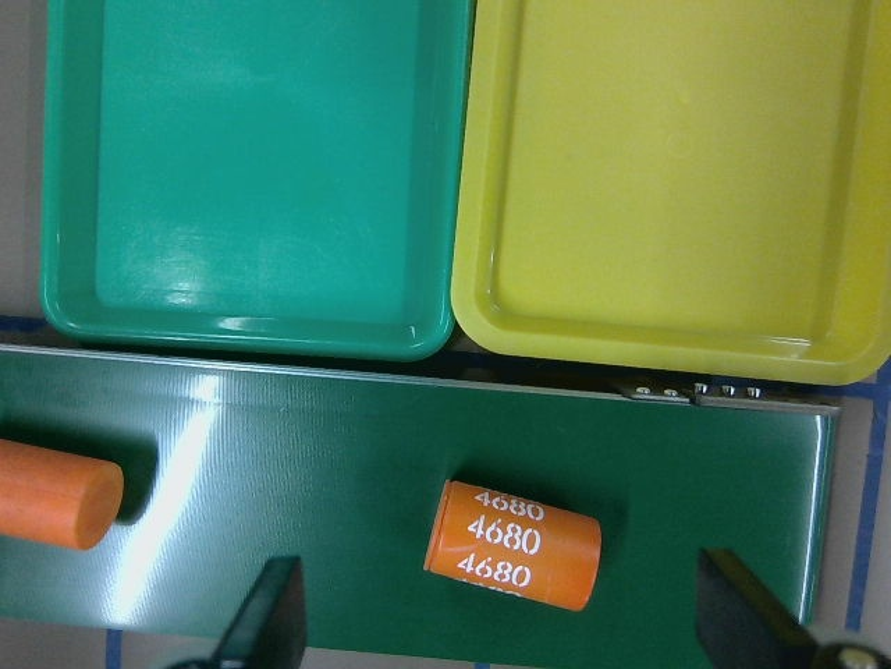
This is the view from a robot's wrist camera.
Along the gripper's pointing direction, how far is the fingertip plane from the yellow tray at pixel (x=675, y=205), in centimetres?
About 25.6 centimetres.
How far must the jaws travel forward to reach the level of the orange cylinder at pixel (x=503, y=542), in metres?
The orange cylinder at pixel (x=503, y=542): 0.156 metres.
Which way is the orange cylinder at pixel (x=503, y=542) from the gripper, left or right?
I'd say right.
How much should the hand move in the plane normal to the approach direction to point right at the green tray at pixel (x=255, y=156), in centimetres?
Go 13.4 centimetres left and 14.1 centimetres up.
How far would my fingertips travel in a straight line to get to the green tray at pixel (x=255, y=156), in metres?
Close to 0.327 metres.
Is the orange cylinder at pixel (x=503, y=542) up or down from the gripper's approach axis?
It's down in the gripper's frame.
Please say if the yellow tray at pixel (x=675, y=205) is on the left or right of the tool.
Right, as far as I can tell.
